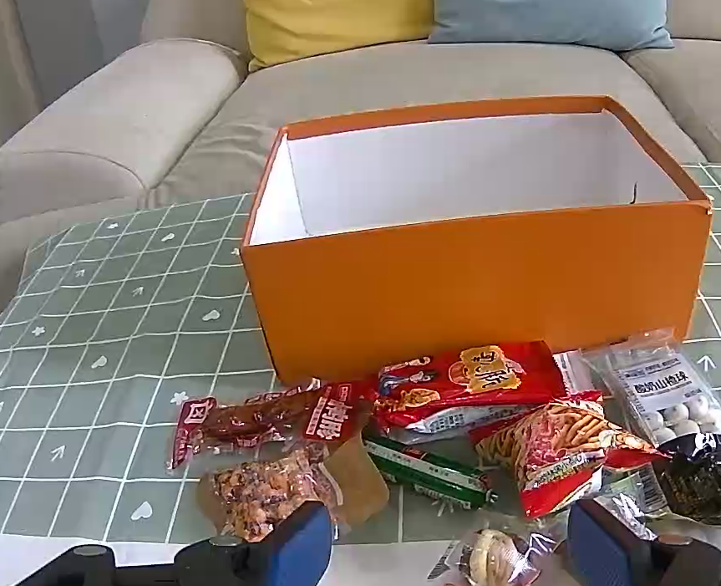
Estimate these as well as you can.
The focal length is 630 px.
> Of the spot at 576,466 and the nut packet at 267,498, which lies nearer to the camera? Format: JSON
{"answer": "spot at 576,466"}
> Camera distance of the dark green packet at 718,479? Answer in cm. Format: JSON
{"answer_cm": 28.6}
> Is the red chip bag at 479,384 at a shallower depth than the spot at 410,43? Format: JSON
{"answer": true}
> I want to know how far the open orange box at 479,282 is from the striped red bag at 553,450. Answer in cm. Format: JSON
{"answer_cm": 12.3}
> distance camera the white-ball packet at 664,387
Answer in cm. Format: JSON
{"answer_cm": 35.7}
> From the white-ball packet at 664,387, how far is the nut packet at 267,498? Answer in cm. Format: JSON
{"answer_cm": 25.2}
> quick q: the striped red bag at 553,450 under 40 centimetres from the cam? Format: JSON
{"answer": true}
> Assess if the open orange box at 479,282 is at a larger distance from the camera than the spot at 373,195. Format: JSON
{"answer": false}
